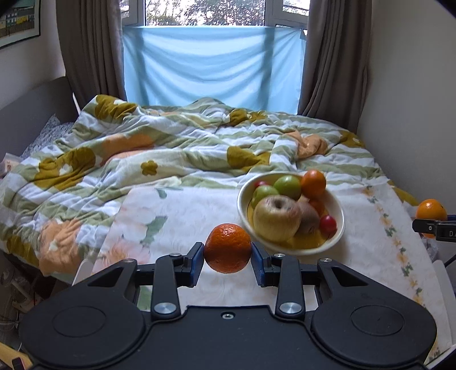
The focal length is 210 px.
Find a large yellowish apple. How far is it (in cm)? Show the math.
Pixel: (278, 213)
Opposite edges: (252, 218), (300, 218)
Span in the image = 300 - 252 = 48 px
Actual span ≈ 6.9 cm
Depth = focal length × actual span / span in the image = 210 × 6.9 / 48 = 30.2 cm
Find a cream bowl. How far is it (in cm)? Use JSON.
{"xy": [333, 206], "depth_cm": 37.0}
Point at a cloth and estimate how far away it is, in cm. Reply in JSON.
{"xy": [335, 76], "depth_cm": 111.5}
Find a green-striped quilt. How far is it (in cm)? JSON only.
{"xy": [60, 201], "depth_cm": 62.4}
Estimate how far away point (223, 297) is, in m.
0.27
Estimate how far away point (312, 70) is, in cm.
112.5
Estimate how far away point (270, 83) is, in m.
1.34
